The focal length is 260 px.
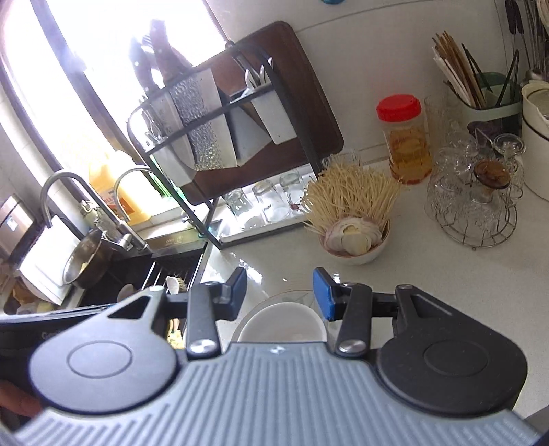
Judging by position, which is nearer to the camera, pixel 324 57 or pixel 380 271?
pixel 380 271

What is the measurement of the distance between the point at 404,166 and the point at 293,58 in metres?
0.30

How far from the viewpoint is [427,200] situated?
434 millimetres

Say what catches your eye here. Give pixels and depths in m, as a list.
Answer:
- plate [302, 295]: 0.353 m

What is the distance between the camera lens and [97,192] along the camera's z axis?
0.74m

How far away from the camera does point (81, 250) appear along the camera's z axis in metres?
0.84

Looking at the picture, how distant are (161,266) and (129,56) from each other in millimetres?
612

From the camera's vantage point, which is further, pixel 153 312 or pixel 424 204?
pixel 424 204

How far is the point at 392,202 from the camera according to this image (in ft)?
1.19

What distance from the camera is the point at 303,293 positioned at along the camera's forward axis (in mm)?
352

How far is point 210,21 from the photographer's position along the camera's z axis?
1.349ft

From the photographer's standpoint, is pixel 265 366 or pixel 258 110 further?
pixel 258 110

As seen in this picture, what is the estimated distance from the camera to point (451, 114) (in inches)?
15.50

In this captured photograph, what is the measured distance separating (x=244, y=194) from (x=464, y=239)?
46.6 centimetres

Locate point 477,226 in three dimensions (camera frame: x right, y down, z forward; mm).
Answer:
(326, 25, 323)

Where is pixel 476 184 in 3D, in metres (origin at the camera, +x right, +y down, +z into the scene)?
(0.271, -0.038, 0.270)

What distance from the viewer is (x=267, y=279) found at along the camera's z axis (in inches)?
18.56

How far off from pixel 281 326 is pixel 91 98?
914 millimetres
